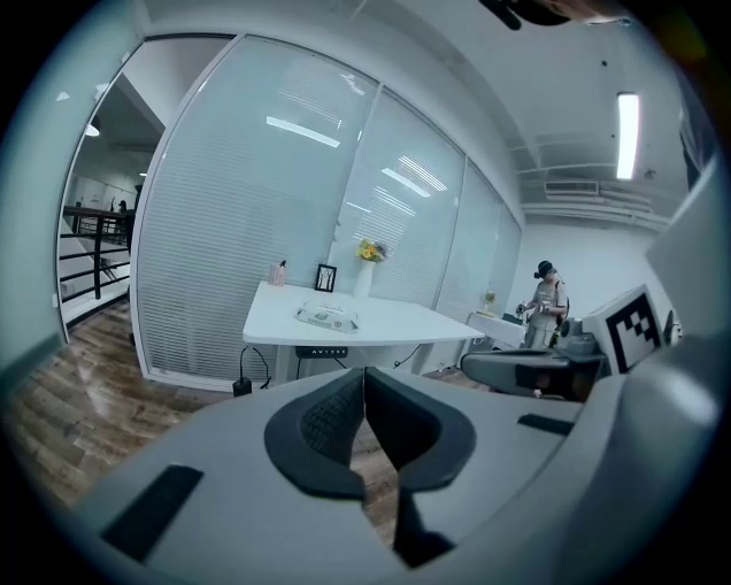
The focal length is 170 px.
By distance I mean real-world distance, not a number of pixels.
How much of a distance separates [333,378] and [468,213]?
6.597 ft

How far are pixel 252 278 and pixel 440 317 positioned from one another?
114.3 centimetres

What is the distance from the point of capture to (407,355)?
151.8 centimetres

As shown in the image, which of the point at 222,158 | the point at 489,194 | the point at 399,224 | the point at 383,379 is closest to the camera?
the point at 383,379

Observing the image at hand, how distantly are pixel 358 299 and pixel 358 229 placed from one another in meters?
0.433

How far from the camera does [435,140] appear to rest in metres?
1.158

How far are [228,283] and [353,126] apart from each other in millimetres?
1195

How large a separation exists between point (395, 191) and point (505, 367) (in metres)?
1.243

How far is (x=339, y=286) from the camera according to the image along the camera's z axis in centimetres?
106.2

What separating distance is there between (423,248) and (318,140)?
1.054 meters

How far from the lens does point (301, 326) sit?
449 millimetres

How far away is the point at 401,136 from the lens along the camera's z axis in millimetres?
1006

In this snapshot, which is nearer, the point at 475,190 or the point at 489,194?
the point at 475,190

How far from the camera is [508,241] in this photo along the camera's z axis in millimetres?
2225

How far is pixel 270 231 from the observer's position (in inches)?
31.74

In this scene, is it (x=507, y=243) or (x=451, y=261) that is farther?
(x=507, y=243)

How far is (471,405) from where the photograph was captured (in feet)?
0.187

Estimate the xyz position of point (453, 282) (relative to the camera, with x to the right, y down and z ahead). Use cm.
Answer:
(88.3, -10.1, 162.8)

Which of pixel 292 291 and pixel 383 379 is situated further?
pixel 292 291

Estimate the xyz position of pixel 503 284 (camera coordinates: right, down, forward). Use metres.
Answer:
(2.277, -0.120, 2.408)

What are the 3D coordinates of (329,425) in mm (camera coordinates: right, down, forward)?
(-16, 60, 66)

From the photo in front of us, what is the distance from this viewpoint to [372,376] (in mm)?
95

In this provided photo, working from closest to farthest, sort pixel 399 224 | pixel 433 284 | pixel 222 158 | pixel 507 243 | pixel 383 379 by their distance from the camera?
pixel 383 379
pixel 222 158
pixel 399 224
pixel 433 284
pixel 507 243
